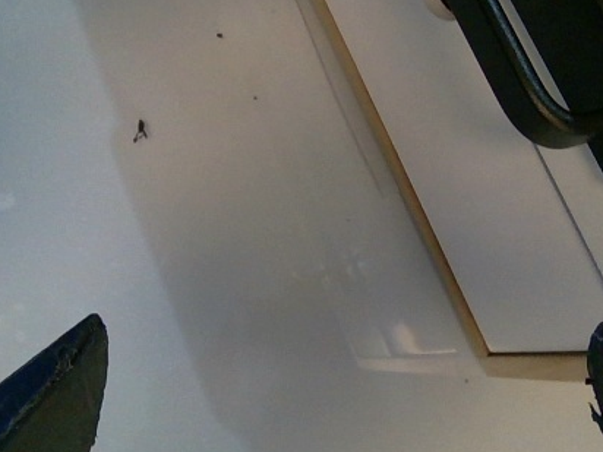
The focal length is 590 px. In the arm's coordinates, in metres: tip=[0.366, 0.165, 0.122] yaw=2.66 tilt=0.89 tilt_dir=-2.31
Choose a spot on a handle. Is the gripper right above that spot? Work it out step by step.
Handle: at (533, 27)
Where the gripper would land: (182, 379)
Error right in the picture ≈ 0.071 m
Error up in the picture ≈ 0.096 m
Picture right, in the arm's axes = (cos(yaw), sin(yaw)) = (cos(2.66), sin(2.66)) = (-0.886, 0.463)
Picture up, in the arm's axes = (-sin(yaw), cos(yaw)) = (-0.463, -0.886)
Move = error right × picture right + error up × picture up = 0.071 × (-0.886, 0.463) + 0.096 × (-0.463, -0.886) = (-0.107, -0.052) m
Goal = tip + move = (0.366, 0.165) + (-0.107, -0.052) = (0.259, 0.113) m
Distance to move = √((-0.107)² + (-0.052)²) = 0.119 m
Lined up (within 0.02 m)? 0.119 ≥ 0.02, so no
